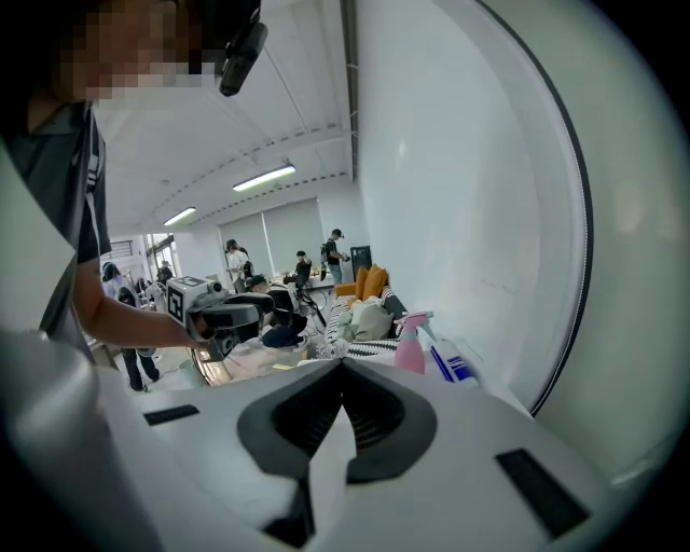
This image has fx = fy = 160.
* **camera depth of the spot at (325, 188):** 3.44 m
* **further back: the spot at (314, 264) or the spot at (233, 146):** The spot at (314, 264)
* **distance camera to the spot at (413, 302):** 0.89 m
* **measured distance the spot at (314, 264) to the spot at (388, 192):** 3.05 m
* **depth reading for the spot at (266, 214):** 3.60 m
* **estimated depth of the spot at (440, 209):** 0.44 m
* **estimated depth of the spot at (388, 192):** 1.04 m
